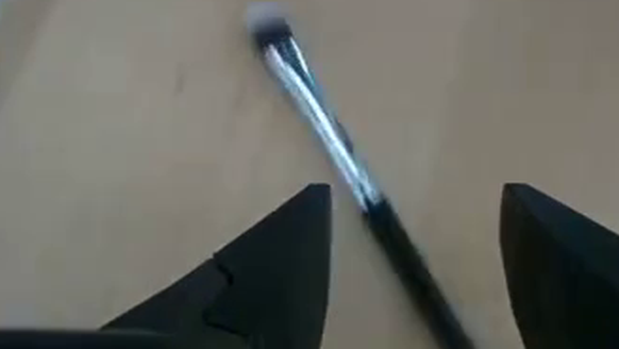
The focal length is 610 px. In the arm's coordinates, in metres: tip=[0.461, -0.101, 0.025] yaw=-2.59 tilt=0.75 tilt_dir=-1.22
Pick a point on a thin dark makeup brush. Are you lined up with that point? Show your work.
Thin dark makeup brush: pixel (323, 131)
Going straight down, the gripper lands at: (366, 239)
Gap right in the image ≈ -0.010 m
Gap up in the image ≈ 0.024 m
Image right, in the arm's axes = (cos(yaw), sin(yaw)) = (cos(-2.59), sin(-2.59)) = (-0.852, -0.524)
Image up, in the arm's axes = (-sin(yaw), cos(yaw)) = (0.524, -0.852)
Move = gap right · image right + gap up · image up = -0.010 · (-0.852, -0.524) + 0.024 · (0.524, -0.852) = (0.021, -0.015) m
Target = tip + move = (0.461, -0.101) + (0.021, -0.015) = (0.482, -0.116) m
Distance to move = √(0.021² + (-0.015)²) = 0.026 m
Lined up (within 0.02 m)? 0.026 ≥ 0.02, so no
